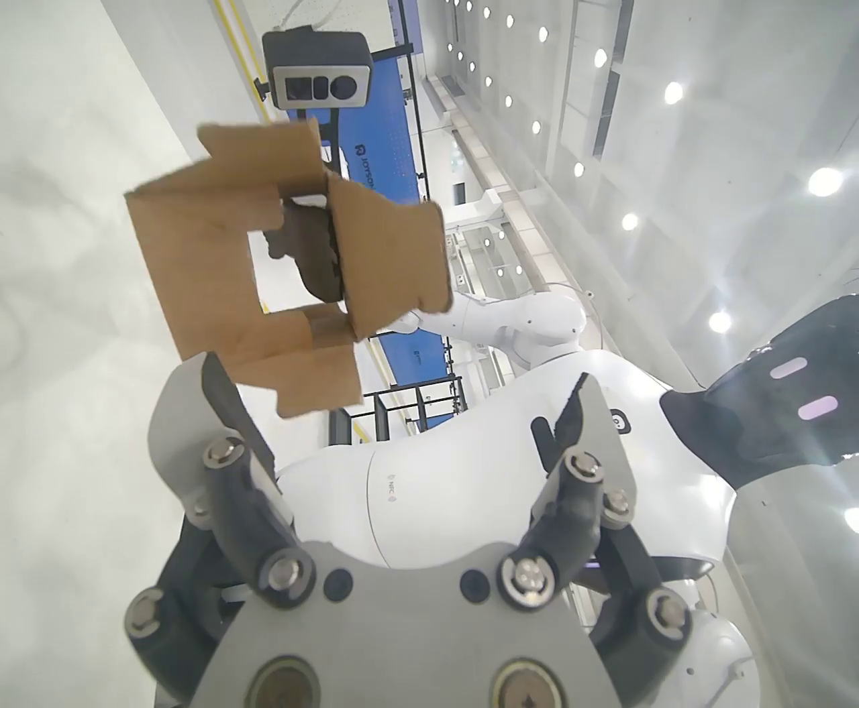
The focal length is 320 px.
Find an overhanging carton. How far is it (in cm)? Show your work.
Location: (192, 220)
Edges: (156, 179), (379, 329)
Span in pixels = sqrt((379 - 156)**2 + (329 - 179)**2) = 269 px
Physical span ~ 10.2 cm
Depth = focal length * physical span / span in pixels = 320 * 10.2 / 269 = 12.1 cm
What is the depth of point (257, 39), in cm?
205.2
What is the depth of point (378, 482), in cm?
47.5
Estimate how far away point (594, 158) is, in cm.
437.5
